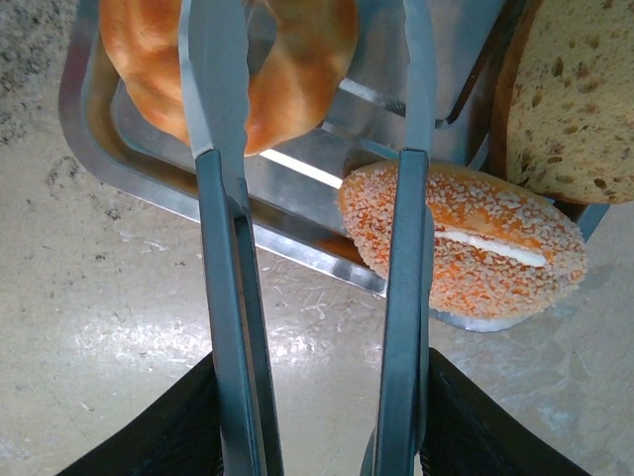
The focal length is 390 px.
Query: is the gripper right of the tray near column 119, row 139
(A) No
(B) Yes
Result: B
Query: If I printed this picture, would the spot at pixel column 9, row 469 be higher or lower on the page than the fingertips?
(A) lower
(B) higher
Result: A
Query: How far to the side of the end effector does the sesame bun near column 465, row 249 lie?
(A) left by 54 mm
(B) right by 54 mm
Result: B
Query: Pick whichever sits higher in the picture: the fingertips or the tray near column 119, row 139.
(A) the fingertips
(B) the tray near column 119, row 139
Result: B
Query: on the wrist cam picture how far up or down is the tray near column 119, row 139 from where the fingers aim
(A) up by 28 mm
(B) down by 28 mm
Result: A
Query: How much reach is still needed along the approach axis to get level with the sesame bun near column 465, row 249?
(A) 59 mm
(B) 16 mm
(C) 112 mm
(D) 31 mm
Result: A
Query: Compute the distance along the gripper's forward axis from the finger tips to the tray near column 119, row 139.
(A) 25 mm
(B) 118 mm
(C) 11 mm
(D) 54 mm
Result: B
